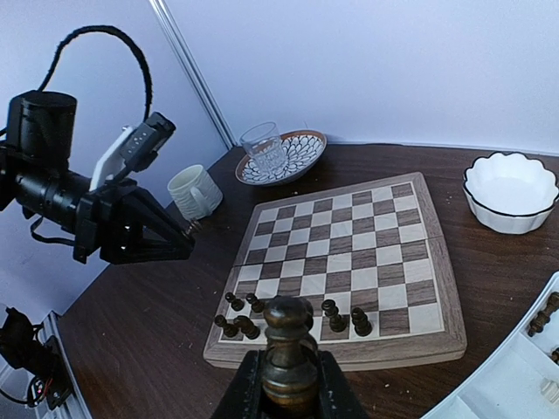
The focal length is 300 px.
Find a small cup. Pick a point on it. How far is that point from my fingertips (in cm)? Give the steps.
Where the fingertips would meet: pixel (288, 366), depth: about 9.2 cm
Small cup: pixel (196, 195), depth: about 55.9 cm
Forward = object depth - fingertip depth = 55.9 - 9.2 = 46.7 cm
Right of the fingertips: about -17.0 cm
Down from the fingertips: about -7.7 cm
Total distance = sqrt(forward^2 + right^2 + down^2) = sqrt(46.7^2 + (-17.0)^2 + (-7.7)^2) = 50.3 cm
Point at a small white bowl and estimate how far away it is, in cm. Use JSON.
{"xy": [511, 192], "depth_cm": 33.6}
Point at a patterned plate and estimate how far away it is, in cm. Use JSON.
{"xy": [303, 146], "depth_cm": 66.1}
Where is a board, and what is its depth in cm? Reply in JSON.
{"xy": [362, 244], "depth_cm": 36.1}
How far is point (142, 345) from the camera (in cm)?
39.0
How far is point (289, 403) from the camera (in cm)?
6.4
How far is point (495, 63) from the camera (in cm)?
35.6
